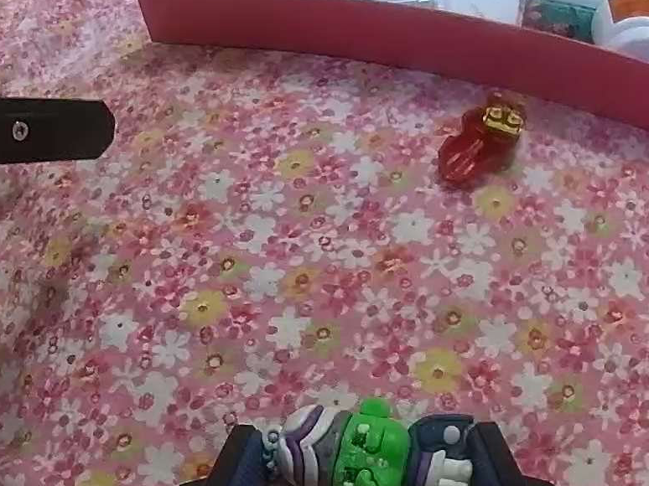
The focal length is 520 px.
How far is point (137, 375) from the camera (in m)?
0.133
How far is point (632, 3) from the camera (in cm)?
16.0
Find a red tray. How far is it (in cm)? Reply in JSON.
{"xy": [435, 49], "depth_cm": 18.3}
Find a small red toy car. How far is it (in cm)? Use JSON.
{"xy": [481, 141], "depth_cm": 16.3}
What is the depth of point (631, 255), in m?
0.149
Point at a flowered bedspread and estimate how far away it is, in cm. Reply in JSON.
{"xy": [620, 287], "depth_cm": 14.4}
